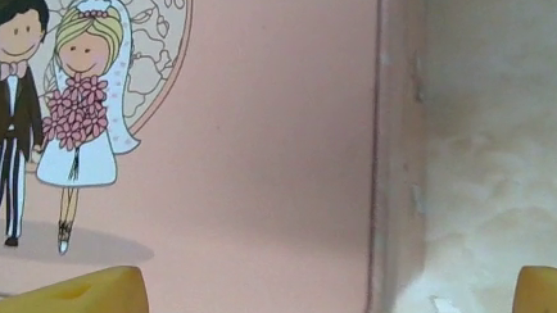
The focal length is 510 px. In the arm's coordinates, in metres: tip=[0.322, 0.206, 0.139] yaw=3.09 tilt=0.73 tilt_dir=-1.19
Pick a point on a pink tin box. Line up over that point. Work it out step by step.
Pink tin box: pixel (171, 19)
Spot straight below the gripper: (387, 264)
Error right in the image: about -0.071 m
Error up in the image: about 0.077 m
Image right, in the arm's axes = (cos(yaw), sin(yaw)) = (cos(3.09), sin(3.09)) = (-0.999, 0.052)
Image up, in the arm's axes = (-sin(yaw), cos(yaw)) = (-0.052, -0.999)
Move = error right * image right + error up * image up = -0.071 * (-0.999, 0.052) + 0.077 * (-0.052, -0.999) = (0.067, -0.081) m
Target = tip + move = (0.322, 0.206) + (0.067, -0.081) = (0.389, 0.125) m
Length of the move = sqrt(0.067^2 + (-0.081)^2) = 0.105 m
Already lined up (within 0.02 m)? 0.105 >= 0.02, so no
